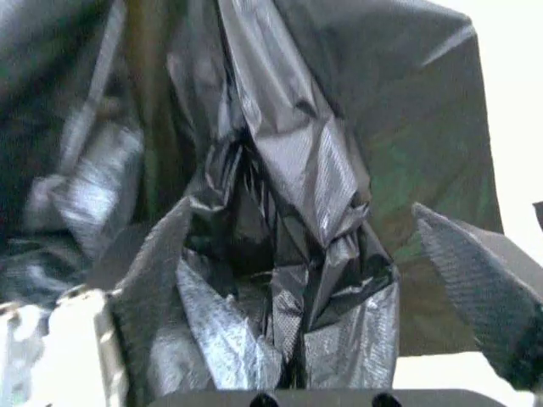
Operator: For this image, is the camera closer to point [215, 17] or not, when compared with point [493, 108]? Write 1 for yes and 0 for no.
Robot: 1
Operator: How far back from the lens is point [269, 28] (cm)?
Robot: approx. 16.3 cm
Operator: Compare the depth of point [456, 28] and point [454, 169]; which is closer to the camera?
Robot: point [456, 28]
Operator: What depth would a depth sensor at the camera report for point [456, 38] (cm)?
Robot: approx. 17.1 cm
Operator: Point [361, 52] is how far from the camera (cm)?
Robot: approx. 17.8 cm
